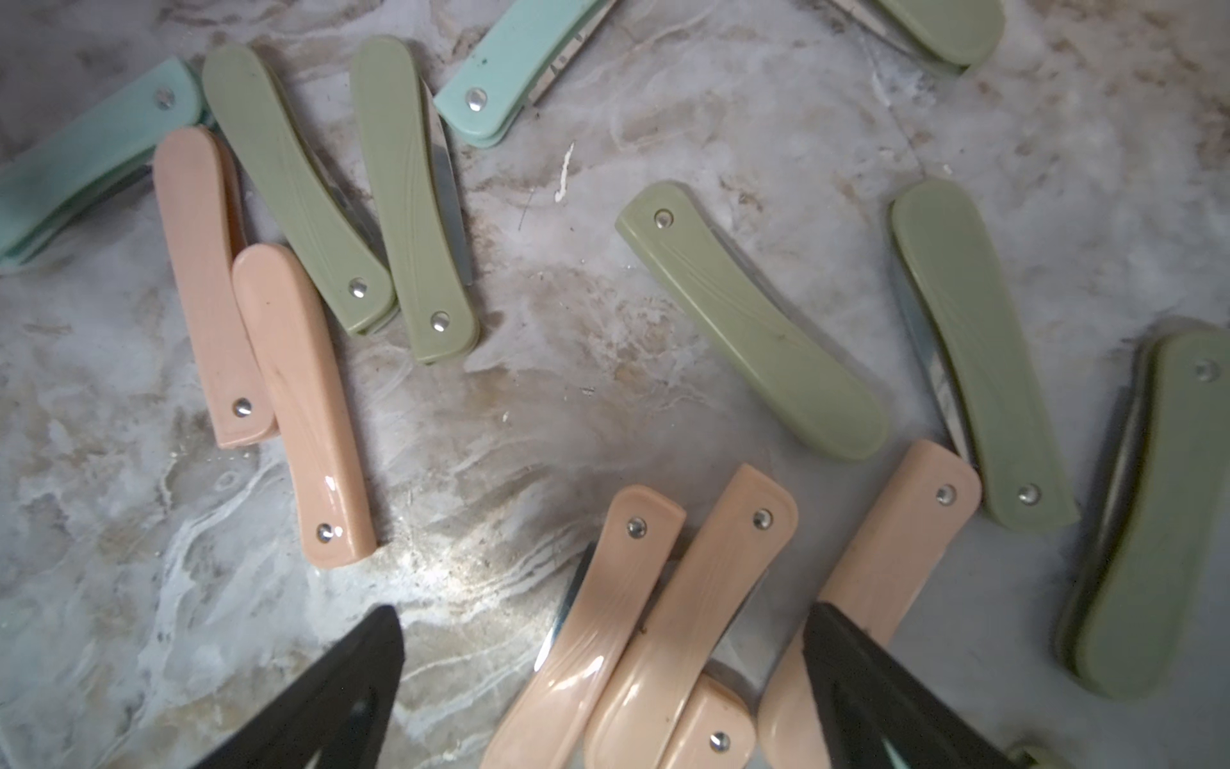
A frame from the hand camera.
How far is the sage green knife seen at <813, 393> from where the picture was taken, in inches? Round it.
5 in.

Please tell me how long the sage green knife seen at <813, 393> is. Report lengths in inches. Round it.
Estimated 4 in.

